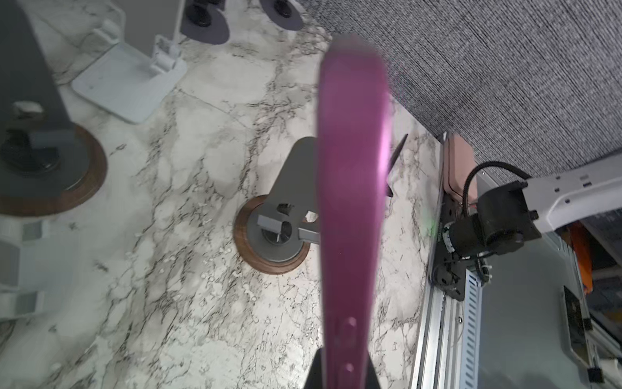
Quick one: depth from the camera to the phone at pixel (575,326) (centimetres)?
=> 54.6 centimetres
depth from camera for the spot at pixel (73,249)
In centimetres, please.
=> 23.9 centimetres
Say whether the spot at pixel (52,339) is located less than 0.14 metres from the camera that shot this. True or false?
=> false
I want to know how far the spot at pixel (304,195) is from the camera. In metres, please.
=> 0.251 metres
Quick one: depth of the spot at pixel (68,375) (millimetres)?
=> 206 millimetres
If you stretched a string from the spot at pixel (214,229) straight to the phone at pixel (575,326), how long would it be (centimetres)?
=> 80.9 centimetres
